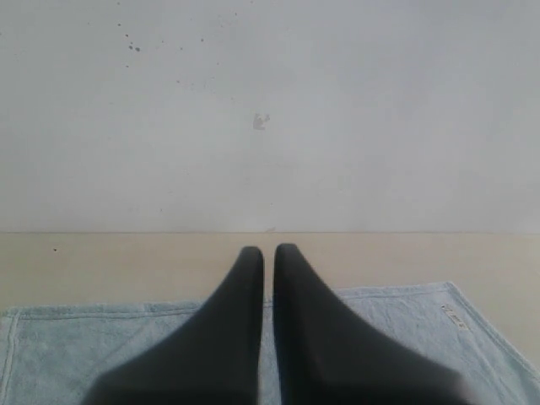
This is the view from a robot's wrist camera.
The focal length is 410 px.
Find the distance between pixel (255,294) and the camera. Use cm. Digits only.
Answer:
8.8
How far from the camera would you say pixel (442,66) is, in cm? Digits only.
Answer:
70.6
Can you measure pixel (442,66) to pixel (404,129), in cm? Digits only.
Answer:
12.1
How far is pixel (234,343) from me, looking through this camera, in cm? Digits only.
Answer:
6.6
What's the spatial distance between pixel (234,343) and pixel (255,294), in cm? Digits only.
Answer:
2.2
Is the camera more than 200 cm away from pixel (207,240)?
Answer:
no
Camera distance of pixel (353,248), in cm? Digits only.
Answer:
82.1
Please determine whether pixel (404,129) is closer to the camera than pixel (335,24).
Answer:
no
